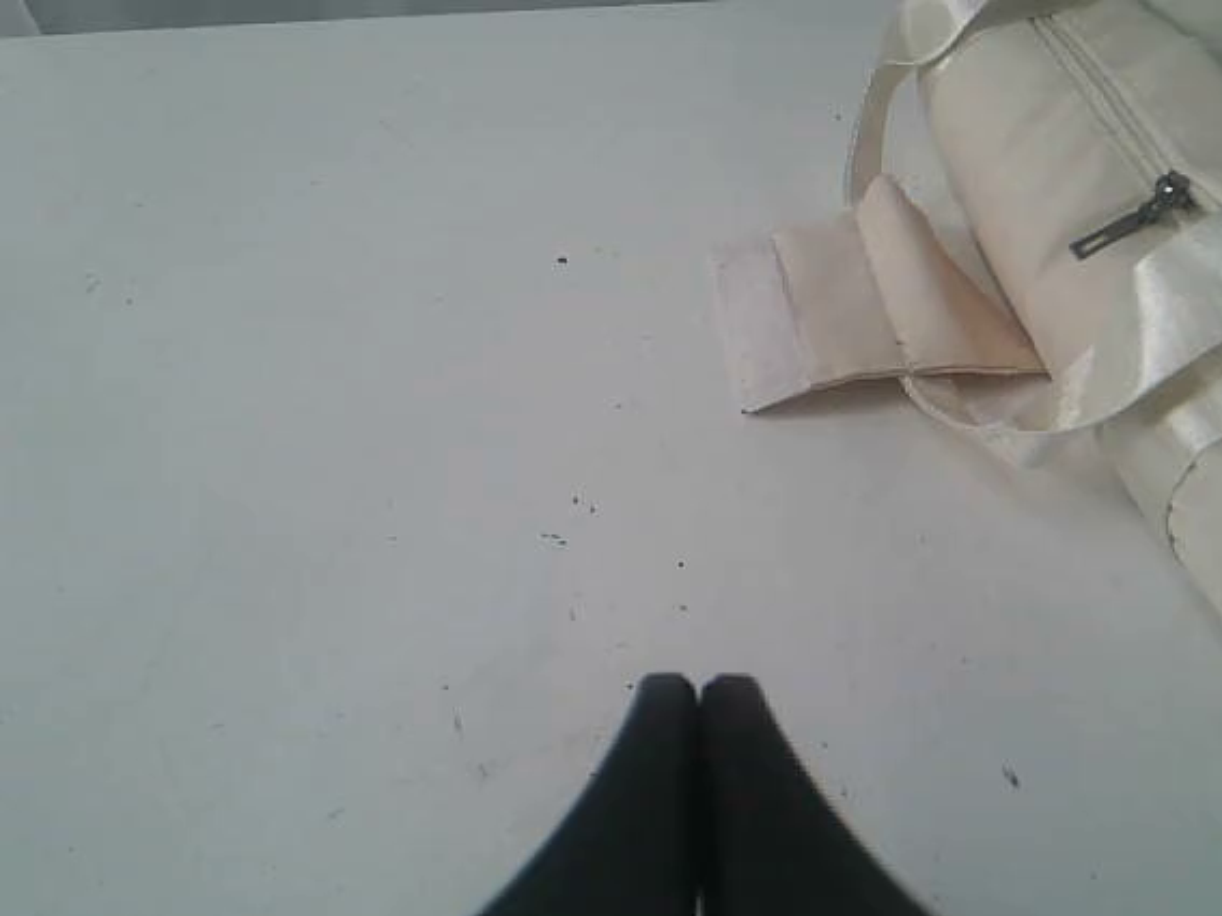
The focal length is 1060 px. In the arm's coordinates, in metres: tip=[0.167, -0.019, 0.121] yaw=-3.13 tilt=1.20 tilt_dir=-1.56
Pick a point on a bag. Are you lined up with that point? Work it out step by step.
Bag: at (1207, 281)
Where the gripper would land if lowered vertically: below the image
Gap right in the image ≈ 0.126 m
Gap up in the image ≈ 0.160 m
Image right, in the arm's axes = (cos(yaw), sin(yaw)) = (cos(-3.13), sin(-3.13)) = (-1.000, -0.012)
Image up, in the arm's axes = (-sin(yaw), cos(yaw)) = (0.012, -1.000)
Move = gap right × image right + gap up × image up = 0.126 × (-1.000, -0.012) + 0.160 × (0.012, -1.000) = (-0.124, -0.162) m
Target = tip + move = (0.167, -0.019) + (-0.124, -0.162) = (0.043, -0.181) m
Distance to move = √((-0.124)² + (-0.162)²) = 0.204 m
Lined up (within 0.02 m)? 0.204 ≥ 0.02, so no
